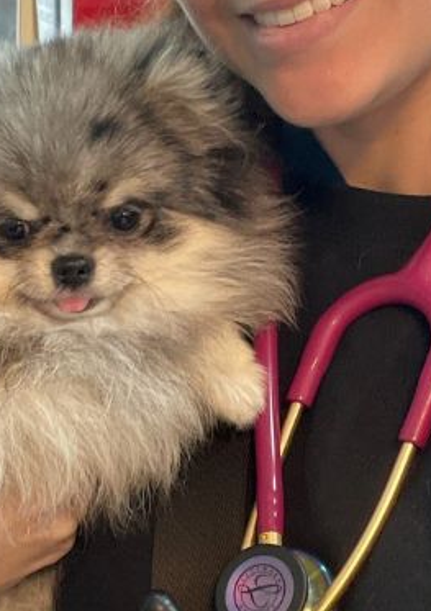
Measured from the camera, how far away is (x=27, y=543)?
3.78 feet

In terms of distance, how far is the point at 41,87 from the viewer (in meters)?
1.31

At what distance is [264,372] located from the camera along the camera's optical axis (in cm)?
117

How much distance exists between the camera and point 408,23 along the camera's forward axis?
1092 mm

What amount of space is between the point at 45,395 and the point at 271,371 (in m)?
0.26

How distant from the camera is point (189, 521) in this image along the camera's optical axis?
1.08m

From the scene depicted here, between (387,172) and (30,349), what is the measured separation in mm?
443

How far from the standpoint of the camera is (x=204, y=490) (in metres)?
1.11

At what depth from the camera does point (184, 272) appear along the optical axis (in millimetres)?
1300

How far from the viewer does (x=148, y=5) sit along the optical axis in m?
1.67

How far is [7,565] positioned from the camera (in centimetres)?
116

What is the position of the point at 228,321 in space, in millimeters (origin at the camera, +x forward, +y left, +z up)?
(1282, -15, -18)

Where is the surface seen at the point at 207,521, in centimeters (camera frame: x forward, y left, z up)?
(107, 1, -20)

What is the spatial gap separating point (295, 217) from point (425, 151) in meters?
0.17

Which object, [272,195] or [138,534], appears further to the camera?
[272,195]

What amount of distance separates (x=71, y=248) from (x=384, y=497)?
1.49 feet

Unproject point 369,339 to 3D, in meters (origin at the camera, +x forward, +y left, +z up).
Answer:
(1.11, -0.15, -0.03)

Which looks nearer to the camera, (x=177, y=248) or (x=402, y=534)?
(x=402, y=534)

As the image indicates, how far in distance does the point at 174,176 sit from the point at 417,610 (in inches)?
23.0

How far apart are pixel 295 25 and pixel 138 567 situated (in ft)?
1.81

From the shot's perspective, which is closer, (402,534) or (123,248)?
(402,534)
